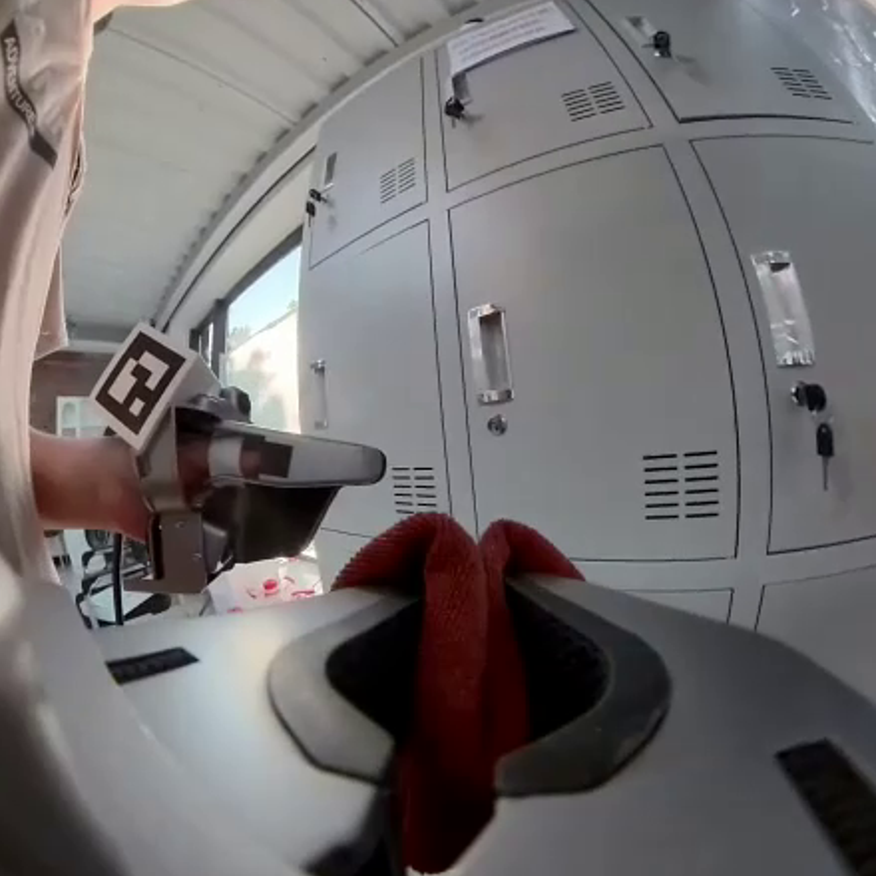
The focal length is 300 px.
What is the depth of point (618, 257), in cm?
25.6
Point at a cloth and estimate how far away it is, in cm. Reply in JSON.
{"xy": [470, 685], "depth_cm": 6.6}
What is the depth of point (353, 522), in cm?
41.7
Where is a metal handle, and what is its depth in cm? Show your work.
Location: (488, 345)
Opposite edges: (484, 306), (495, 403)
Size in pixels = √((495 − 484)² + (403 − 306)²) = 98 px
Real size ≈ 10.8 cm
Distance = focal length × real size / size in pixels = 300 × 10.8 / 98 = 33.1 cm
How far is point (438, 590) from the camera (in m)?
0.082
